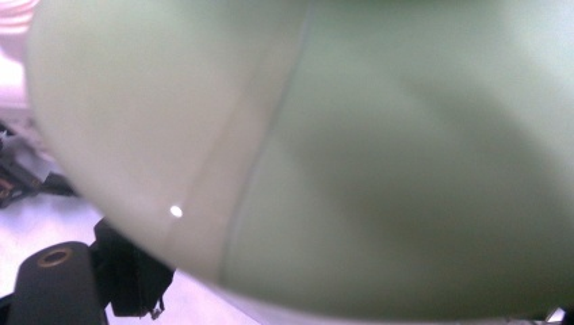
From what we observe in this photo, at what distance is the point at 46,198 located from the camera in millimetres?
294

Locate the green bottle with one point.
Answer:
(378, 156)

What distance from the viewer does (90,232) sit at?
0.28m

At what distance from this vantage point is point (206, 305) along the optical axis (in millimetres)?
249

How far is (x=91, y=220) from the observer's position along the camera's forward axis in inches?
11.26

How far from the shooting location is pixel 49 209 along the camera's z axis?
288 mm

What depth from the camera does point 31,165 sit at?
262 mm
